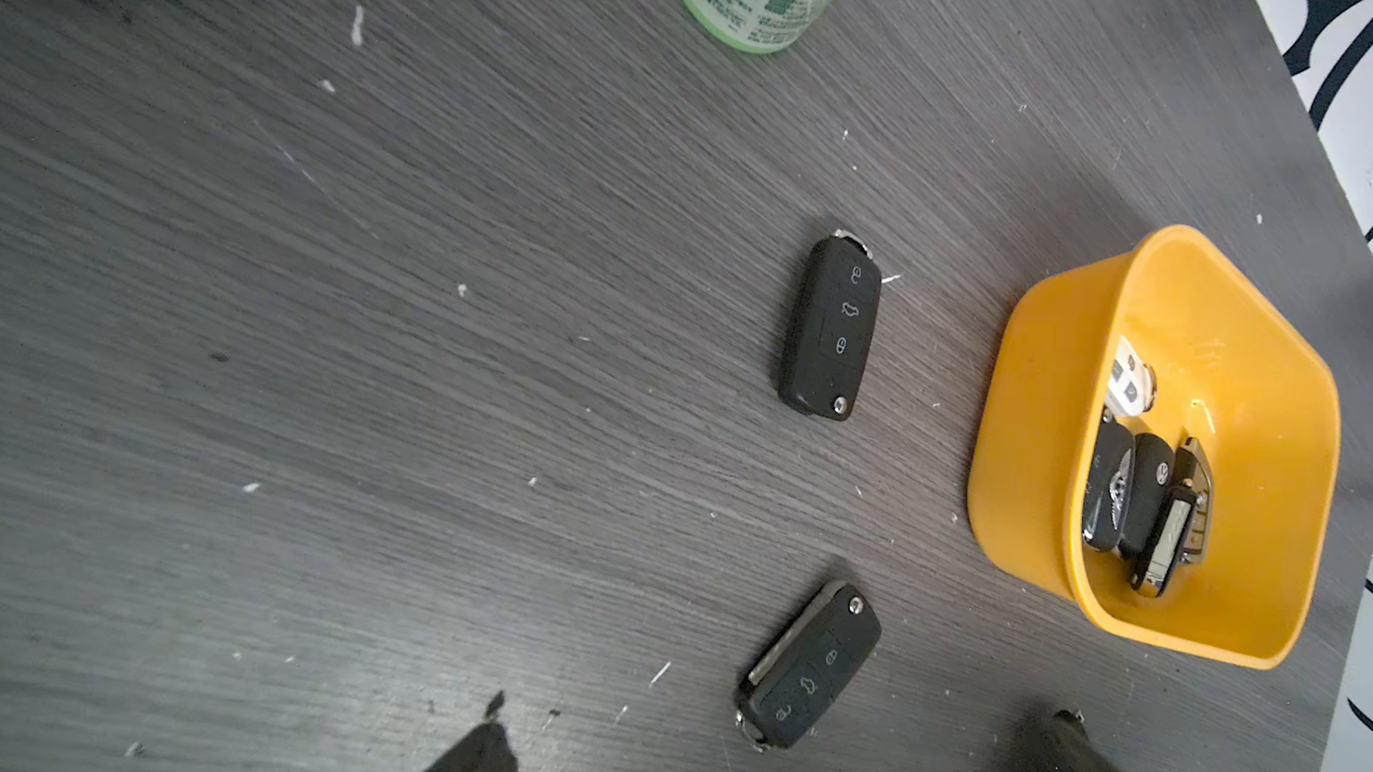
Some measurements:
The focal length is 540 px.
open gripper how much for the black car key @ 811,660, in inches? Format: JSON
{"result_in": 1.3}
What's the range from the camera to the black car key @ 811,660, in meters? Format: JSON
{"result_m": 0.209}
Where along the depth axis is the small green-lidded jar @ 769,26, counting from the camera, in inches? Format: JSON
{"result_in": 7.2}
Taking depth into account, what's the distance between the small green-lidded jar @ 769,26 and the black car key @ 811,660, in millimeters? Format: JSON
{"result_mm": 214}
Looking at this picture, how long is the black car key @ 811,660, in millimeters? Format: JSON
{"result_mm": 68}
